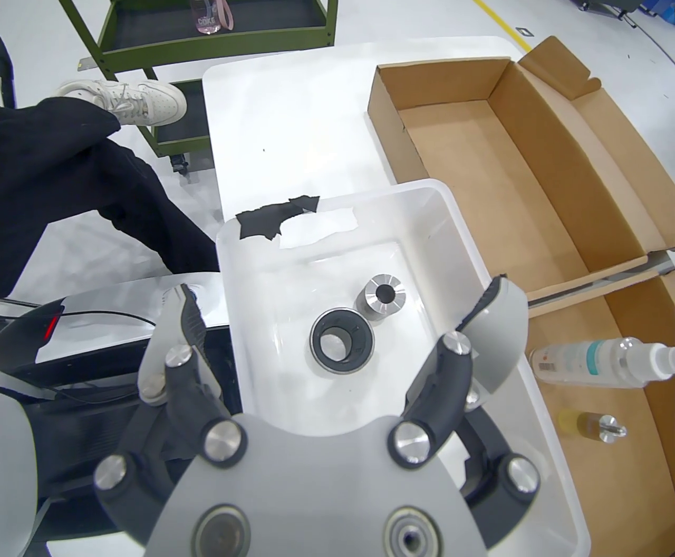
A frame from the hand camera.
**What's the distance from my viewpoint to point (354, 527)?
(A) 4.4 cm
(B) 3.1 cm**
A

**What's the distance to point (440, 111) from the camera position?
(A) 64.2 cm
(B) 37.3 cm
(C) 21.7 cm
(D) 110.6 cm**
B

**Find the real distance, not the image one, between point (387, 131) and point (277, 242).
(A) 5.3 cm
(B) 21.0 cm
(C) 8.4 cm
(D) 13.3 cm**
B

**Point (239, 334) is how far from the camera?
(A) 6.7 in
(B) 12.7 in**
A

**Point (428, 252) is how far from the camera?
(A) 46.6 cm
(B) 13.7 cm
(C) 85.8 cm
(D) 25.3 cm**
D

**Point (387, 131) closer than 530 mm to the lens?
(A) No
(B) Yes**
B

